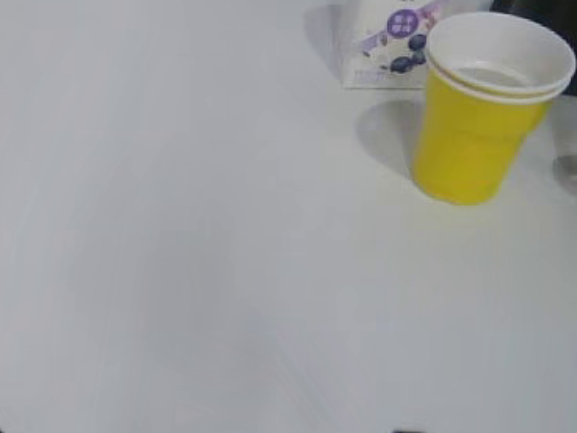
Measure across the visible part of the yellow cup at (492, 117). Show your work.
Actual span: about 7.0 cm
Edge pixels: (481, 202), (499, 69)
Span in pixels = sqrt((499 - 481)^2 + (202 - 69)^2) = 134 px
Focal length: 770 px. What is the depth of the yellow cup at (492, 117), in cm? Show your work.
Depth = focal length * actual span / span in pixels = 770 * 7.0 / 134 = 40.2 cm
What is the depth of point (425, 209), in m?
0.429
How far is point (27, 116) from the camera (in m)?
0.480
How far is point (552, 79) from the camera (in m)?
0.387
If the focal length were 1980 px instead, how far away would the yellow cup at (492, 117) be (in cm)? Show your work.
Depth = focal length * actual span / span in pixels = 1980 * 7.0 / 134 = 103.4 cm
